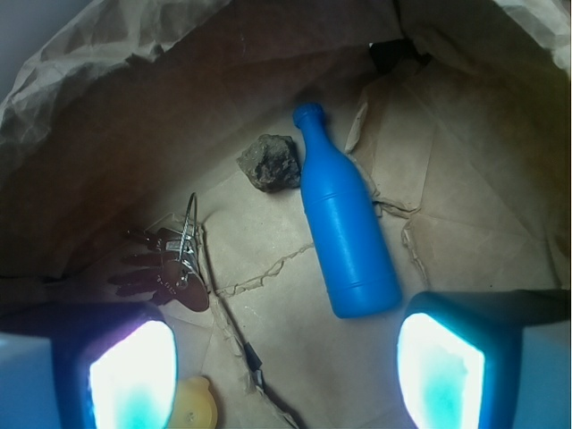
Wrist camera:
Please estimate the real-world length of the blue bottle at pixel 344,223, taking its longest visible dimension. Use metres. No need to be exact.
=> That's around 0.11 metres.
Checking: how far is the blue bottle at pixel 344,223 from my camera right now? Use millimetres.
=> Approximately 133 millimetres.
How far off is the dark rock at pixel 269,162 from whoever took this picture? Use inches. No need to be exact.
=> Roughly 6 inches.
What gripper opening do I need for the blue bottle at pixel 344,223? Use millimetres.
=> Probably around 31 millimetres.
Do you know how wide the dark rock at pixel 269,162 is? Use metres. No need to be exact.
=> Around 0.03 metres, I'd say.
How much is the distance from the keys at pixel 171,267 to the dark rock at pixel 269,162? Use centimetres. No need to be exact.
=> Best guess: 8 centimetres.
